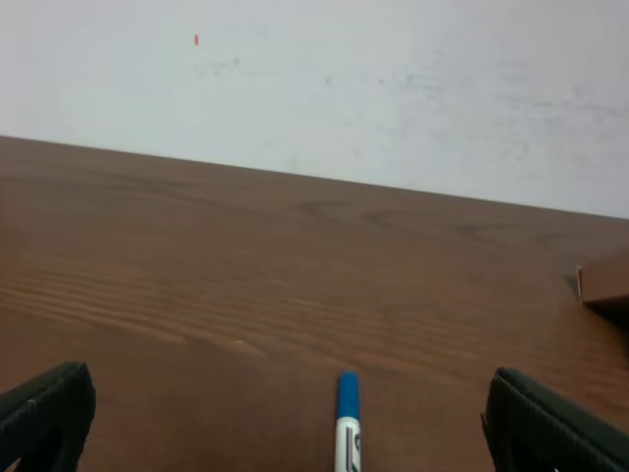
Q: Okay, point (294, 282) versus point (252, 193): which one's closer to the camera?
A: Should be point (294, 282).
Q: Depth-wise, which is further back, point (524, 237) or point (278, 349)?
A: Probably point (524, 237).
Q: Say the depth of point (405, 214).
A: I'd estimate 0.553m.
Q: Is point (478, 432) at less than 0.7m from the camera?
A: Yep
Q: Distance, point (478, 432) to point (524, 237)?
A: My estimate is 0.316m.
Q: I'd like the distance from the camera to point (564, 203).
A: 0.613m.
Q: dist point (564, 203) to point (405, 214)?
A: I get 0.240m.
